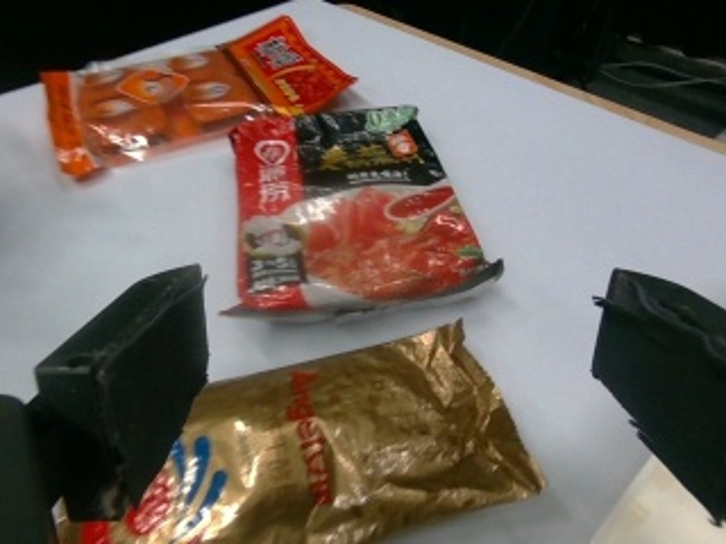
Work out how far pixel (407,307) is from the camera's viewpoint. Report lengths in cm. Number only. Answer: 27.0
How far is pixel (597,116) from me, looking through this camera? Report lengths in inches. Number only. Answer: 17.3
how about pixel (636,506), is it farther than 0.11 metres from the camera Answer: Yes
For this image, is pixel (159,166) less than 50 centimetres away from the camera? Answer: Yes
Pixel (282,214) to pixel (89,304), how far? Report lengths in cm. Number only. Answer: 12.9
